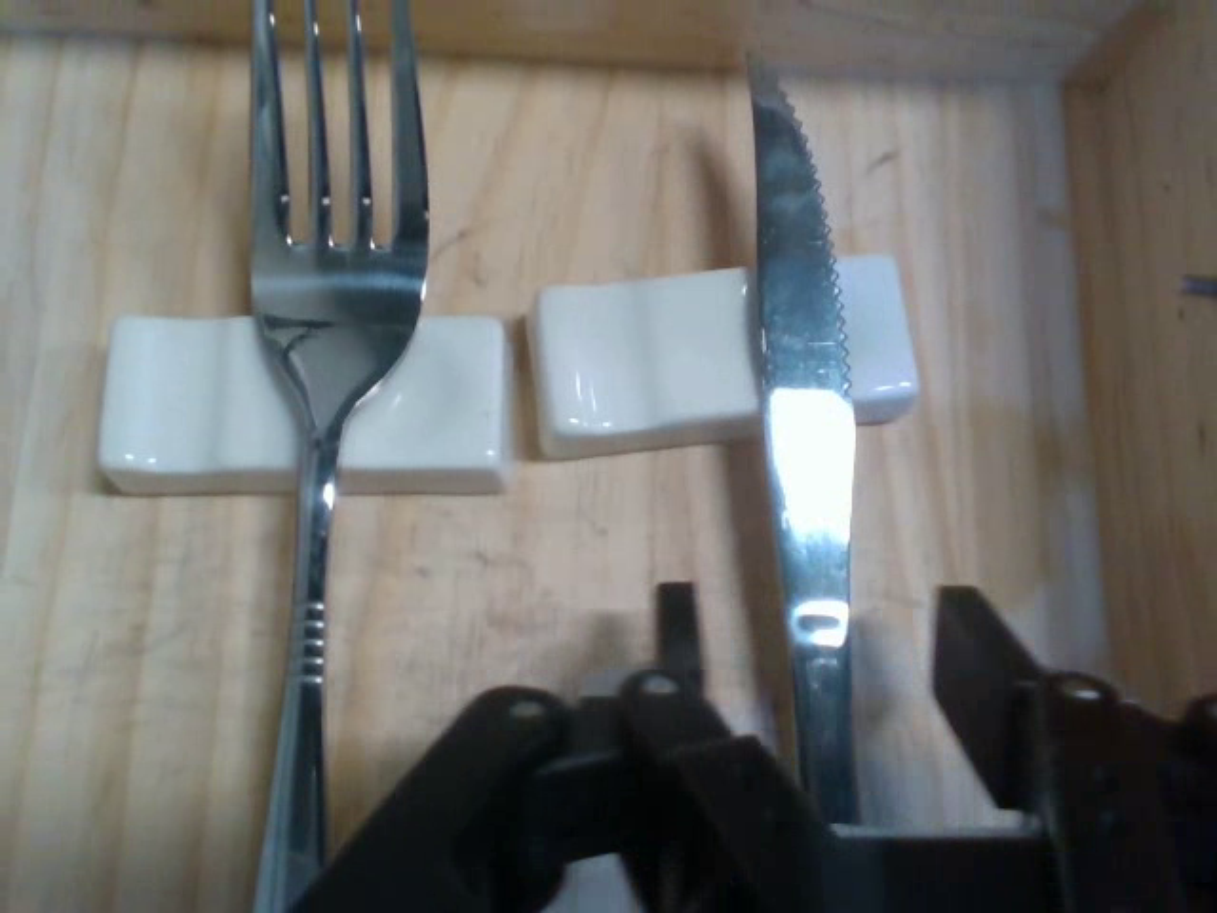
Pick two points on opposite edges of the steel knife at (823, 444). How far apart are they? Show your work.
Real span: about 1.8 cm
Edge pixels: (766, 450), (855, 442)
Span in pixels = sqrt((855 - 766)^2 + (450 - 442)^2) = 89 px
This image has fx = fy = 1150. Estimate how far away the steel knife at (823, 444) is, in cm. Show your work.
Distance = focal length * real span / span in pixels = 1150 * 1.8 / 89 = 23.3 cm
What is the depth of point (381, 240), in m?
0.228
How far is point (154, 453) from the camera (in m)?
0.215
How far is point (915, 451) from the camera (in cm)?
24.1
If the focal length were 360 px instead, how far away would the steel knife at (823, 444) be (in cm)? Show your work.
Distance = focal length * real span / span in pixels = 360 * 1.8 / 89 = 7.3 cm
